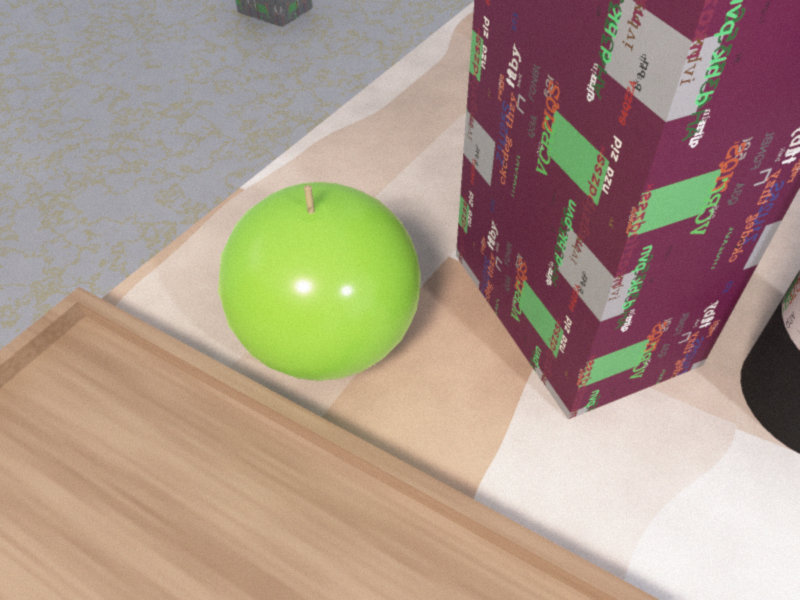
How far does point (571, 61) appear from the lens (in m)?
0.183

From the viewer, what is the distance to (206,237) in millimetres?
322

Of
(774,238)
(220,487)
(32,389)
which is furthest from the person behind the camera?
(774,238)

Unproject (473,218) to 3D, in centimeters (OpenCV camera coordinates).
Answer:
(3.0, -3.3, 27.8)

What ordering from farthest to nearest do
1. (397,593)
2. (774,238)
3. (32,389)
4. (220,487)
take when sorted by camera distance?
(774,238)
(32,389)
(220,487)
(397,593)

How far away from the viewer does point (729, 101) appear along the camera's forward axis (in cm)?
16.1

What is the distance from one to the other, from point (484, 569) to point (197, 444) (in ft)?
0.358

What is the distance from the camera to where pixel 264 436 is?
0.247m

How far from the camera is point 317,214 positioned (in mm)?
228

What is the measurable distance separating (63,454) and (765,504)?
244 millimetres

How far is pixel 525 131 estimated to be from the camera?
0.714ft

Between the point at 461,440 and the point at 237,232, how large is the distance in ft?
0.358

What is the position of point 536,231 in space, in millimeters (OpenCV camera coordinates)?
(46, -23, 231)

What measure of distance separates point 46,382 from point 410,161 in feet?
0.659

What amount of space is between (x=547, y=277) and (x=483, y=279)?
0.185ft

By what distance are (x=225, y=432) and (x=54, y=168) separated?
1676mm

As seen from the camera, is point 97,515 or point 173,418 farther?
point 173,418

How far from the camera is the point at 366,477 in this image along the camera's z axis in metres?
0.236

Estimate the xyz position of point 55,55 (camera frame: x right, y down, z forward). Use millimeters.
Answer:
(-1035, -734, 2047)

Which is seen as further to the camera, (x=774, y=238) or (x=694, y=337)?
(x=774, y=238)

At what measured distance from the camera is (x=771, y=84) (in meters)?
0.163

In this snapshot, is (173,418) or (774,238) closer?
(173,418)

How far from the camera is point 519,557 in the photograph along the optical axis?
8.50 inches
